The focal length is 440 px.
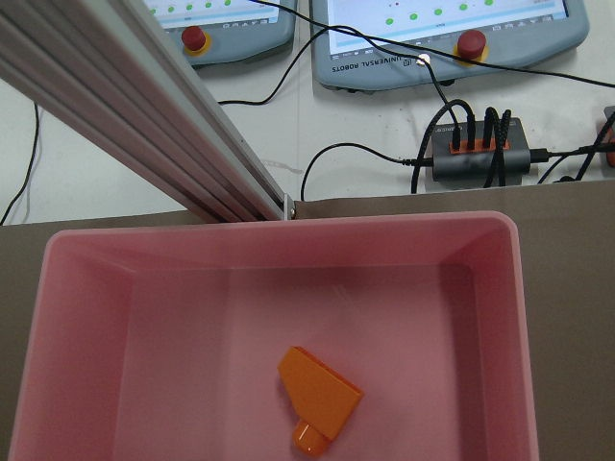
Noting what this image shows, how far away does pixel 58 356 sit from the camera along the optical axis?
12.84 inches

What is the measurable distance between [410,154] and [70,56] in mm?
400

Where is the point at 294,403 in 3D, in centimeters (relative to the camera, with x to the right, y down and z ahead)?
(-1.0, 12.8, 32.4)

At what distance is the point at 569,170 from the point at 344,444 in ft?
1.160

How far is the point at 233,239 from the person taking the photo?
1.054 ft

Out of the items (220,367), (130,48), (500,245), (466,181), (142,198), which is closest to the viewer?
(130,48)

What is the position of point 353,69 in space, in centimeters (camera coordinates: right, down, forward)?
(5.2, -18.7, 52.2)

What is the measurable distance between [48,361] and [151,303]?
0.101m

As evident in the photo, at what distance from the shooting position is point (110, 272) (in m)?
0.386

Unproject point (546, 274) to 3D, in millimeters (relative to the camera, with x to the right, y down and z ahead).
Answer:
(183, 35, 342)

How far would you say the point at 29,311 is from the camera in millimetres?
436

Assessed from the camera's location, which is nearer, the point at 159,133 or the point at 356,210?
the point at 159,133

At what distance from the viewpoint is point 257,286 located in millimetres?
387

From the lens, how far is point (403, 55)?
0.496 metres

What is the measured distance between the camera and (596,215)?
0.347 metres

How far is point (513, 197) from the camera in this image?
364 mm

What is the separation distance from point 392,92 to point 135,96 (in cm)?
39.8

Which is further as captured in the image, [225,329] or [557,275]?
[225,329]

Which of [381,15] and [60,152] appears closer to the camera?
[381,15]

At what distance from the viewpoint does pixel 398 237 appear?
30.4cm

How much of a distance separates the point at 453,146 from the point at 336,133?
0.141m

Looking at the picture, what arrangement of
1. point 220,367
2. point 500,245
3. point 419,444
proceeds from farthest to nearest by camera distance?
point 220,367 > point 419,444 > point 500,245

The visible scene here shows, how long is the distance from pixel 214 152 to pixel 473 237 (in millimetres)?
176
